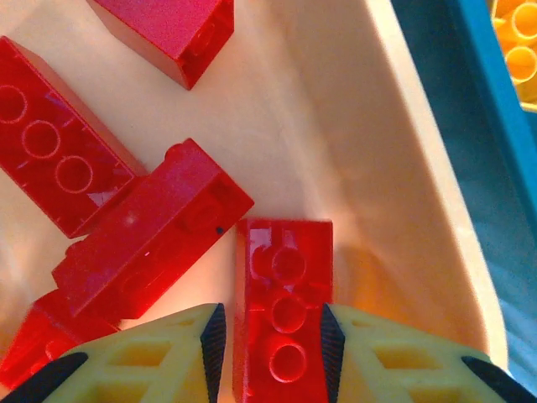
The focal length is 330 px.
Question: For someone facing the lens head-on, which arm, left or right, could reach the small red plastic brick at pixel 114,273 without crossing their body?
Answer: right

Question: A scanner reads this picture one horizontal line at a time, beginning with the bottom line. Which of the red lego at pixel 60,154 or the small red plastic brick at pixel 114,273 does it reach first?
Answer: the small red plastic brick

